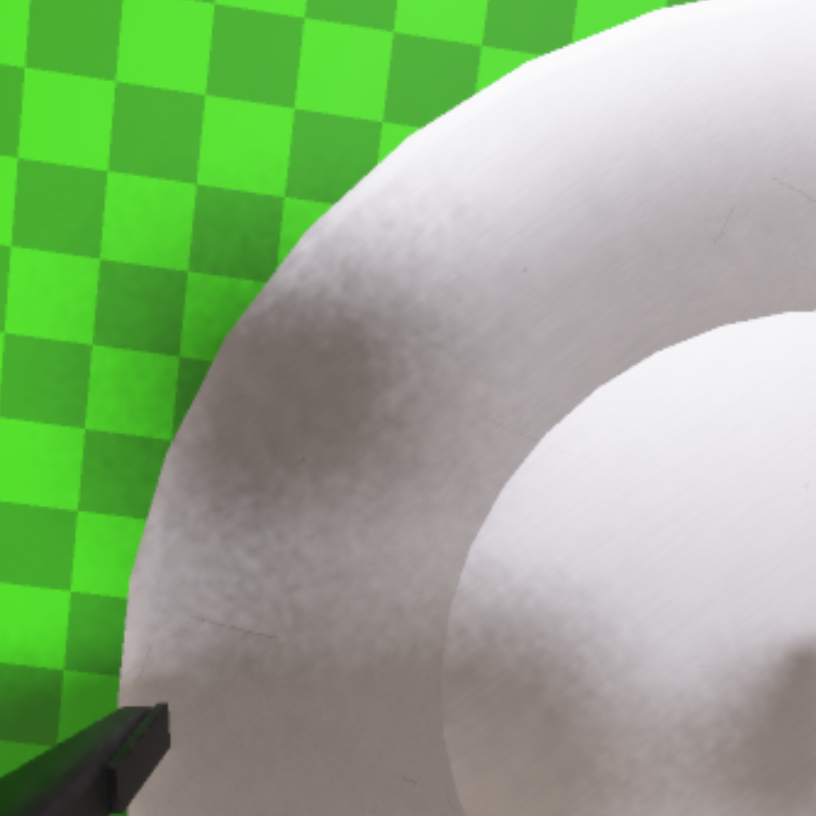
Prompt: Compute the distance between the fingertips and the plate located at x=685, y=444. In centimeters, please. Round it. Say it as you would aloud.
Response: Six centimetres

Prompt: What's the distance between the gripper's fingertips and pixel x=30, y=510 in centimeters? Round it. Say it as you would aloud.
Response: Ten centimetres

